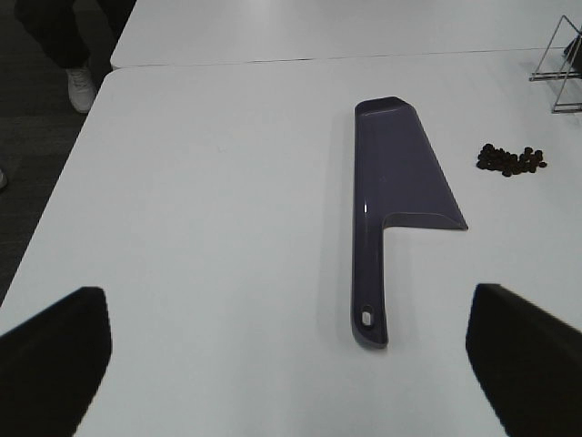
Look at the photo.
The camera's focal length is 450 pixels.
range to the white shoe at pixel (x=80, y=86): 1767 millimeters
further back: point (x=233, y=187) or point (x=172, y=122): point (x=172, y=122)
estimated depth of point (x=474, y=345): 119 millimeters
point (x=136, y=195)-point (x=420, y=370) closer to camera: point (x=420, y=370)
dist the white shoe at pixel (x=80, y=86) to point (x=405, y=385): 1772 millimeters
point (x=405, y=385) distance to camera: 362 millimeters
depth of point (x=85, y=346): 106 millimeters
